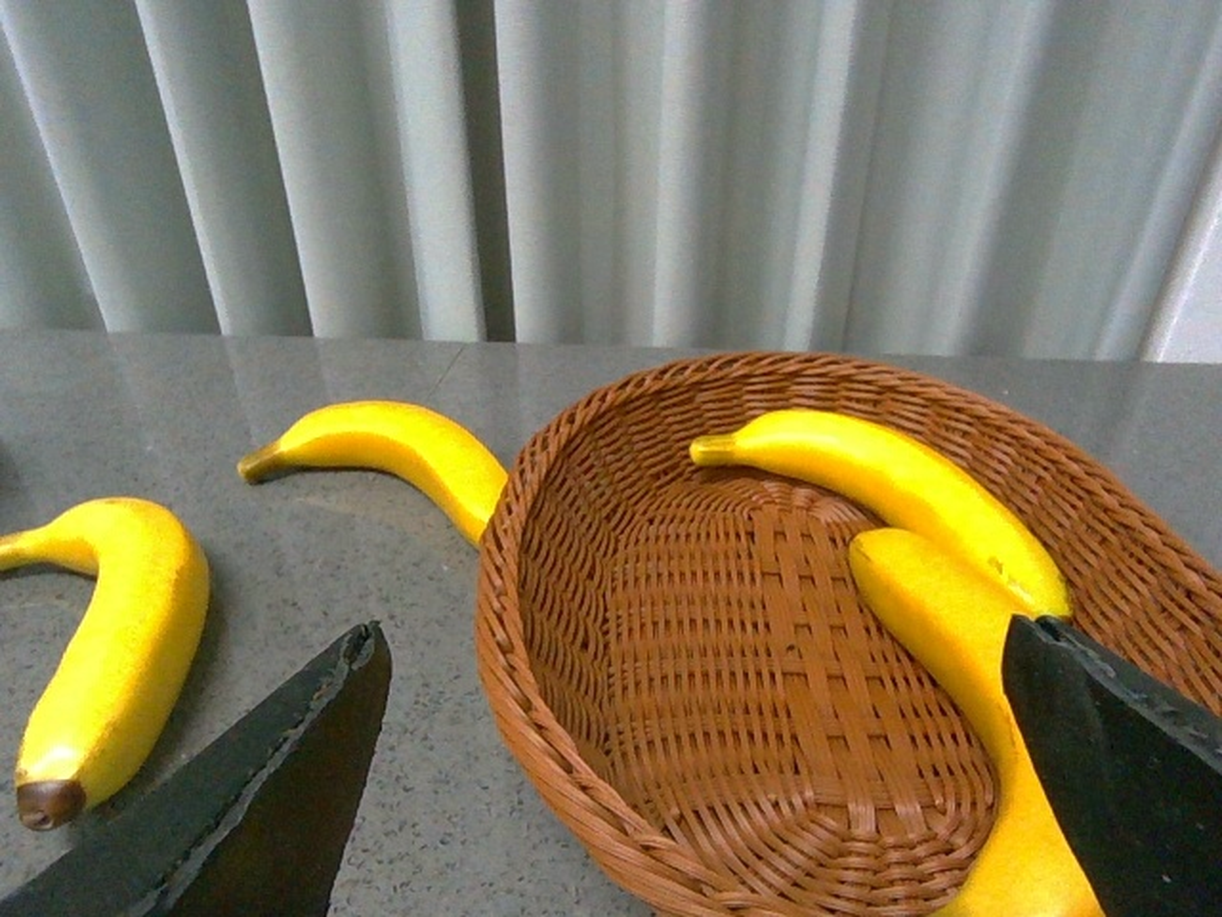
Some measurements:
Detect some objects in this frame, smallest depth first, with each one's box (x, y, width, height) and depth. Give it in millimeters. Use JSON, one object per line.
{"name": "yellow banana", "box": [0, 497, 208, 332], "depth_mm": 258}
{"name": "brown wicker basket", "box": [477, 353, 745, 564], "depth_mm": 298}
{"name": "yellow banana", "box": [689, 409, 382, 208], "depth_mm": 353}
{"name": "yellow banana", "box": [239, 401, 269, 143], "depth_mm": 404}

